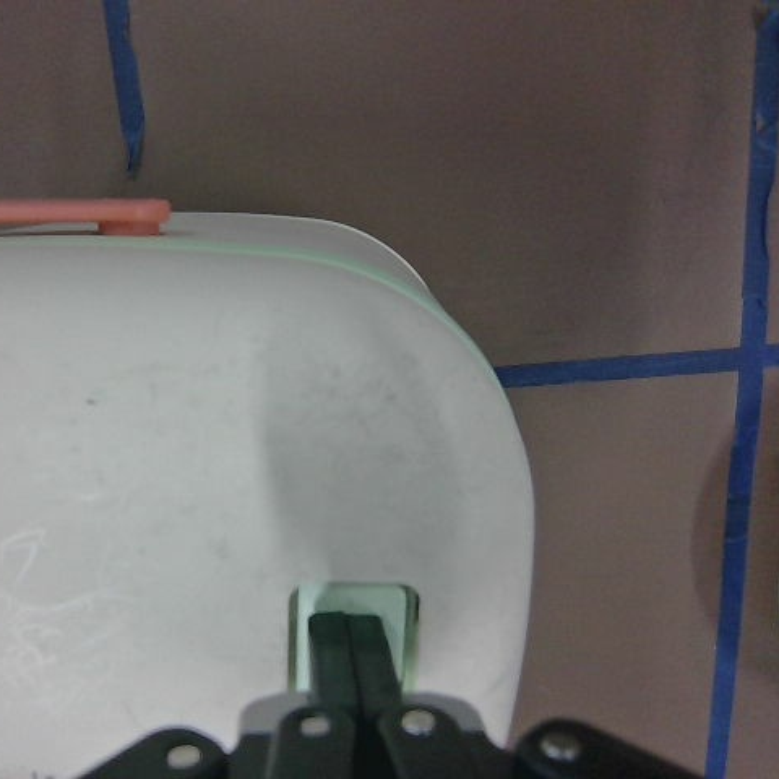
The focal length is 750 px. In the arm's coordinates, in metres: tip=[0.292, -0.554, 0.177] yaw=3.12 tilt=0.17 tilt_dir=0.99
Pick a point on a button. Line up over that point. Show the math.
Button: pixel (354, 598)
Going straight down, the gripper lands at: (357, 425)
Offset right in the image ≈ 0.001 m
Offset up in the image ≈ 0.021 m (measured in the arm's xy plane; from this camera angle, the point appears below the landing spot)
Image right, in the arm's axes = (cos(yaw), sin(yaw)) = (cos(3.12), sin(3.12)) = (-1.000, 0.022)
Image up, in the arm's axes = (-sin(yaw), cos(yaw)) = (-0.022, -1.000)
Move = offset right · image right + offset up · image up = 0.001 · (-1.000, 0.022) + 0.021 · (-0.022, -1.000) = (-0.001, -0.021) m
Target = tip + move = (0.292, -0.554) + (-0.001, -0.021) = (0.291, -0.575) m
Length of the move = √((-0.001)² + (-0.021)²) = 0.021 m
Lined up already (within 0.02 m)? 0.021 ≥ 0.02, so no
